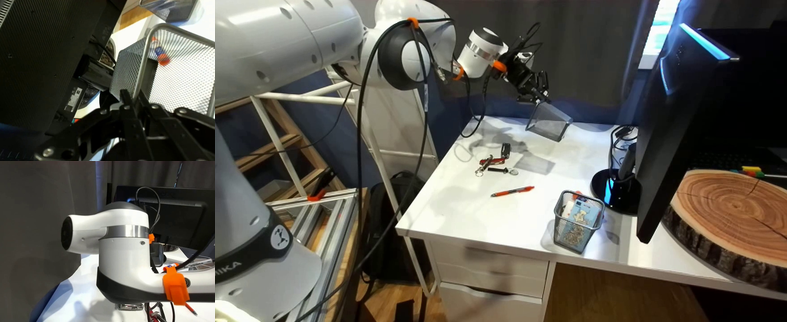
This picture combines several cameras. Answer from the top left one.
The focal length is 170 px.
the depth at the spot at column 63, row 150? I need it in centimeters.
Estimated at 8.5 cm.
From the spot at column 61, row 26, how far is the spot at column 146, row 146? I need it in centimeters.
They're about 35.4 cm apart.
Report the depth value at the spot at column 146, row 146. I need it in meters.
The depth is 0.080 m.
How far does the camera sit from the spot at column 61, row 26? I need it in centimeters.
The spot at column 61, row 26 sits about 37.5 cm away.
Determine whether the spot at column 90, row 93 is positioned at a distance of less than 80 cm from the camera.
yes
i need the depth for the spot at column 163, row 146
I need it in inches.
It's about 3.6 in away.
